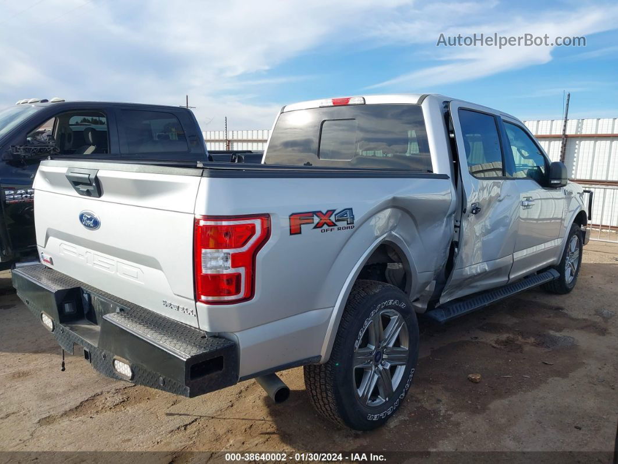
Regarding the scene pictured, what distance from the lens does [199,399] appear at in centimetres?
330

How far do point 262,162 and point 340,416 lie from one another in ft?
8.45

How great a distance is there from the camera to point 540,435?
2.93 m

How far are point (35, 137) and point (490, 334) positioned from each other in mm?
5119

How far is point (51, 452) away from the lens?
2.67 meters

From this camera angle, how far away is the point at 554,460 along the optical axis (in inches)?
106

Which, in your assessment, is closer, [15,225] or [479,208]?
[479,208]

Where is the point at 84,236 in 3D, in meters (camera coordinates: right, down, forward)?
(-1.28, 0.02, 2.71)

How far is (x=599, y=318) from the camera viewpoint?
5.11 m

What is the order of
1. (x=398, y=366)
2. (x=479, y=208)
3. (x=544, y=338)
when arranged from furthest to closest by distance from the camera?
(x=544, y=338) → (x=479, y=208) → (x=398, y=366)

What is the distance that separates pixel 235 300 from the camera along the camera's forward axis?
2064mm

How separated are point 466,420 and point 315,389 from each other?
113 cm

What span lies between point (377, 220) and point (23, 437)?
8.06 ft

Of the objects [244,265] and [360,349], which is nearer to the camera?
[244,265]

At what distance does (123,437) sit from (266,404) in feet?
2.97

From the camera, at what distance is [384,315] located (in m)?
2.95

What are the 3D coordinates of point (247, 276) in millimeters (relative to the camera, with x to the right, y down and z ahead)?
(-270, 197, 2076)

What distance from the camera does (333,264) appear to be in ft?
8.11

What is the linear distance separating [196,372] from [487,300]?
294 centimetres

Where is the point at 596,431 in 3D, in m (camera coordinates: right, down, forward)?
(1.82, 1.26, 3.00)

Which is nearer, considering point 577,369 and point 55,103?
point 577,369

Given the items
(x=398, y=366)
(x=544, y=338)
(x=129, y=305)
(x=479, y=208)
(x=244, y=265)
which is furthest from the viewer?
(x=544, y=338)

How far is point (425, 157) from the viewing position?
351cm
